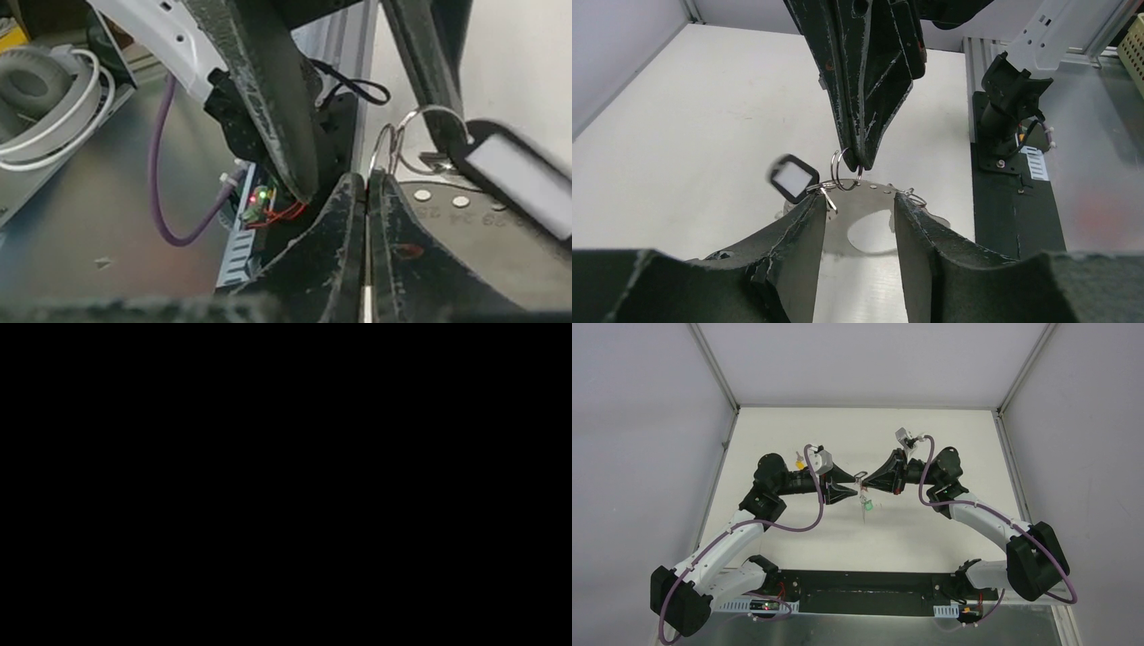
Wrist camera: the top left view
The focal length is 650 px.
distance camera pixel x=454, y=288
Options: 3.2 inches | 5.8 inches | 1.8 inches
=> 3.2 inches
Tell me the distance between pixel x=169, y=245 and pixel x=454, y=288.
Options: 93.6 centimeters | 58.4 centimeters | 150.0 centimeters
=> 58.4 centimeters
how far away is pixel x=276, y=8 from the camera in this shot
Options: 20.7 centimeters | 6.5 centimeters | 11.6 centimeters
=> 20.7 centimeters
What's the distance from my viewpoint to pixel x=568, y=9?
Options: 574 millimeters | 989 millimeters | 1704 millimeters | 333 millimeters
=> 574 millimeters
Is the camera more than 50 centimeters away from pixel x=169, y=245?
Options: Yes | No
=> Yes
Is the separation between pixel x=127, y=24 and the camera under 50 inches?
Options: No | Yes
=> Yes
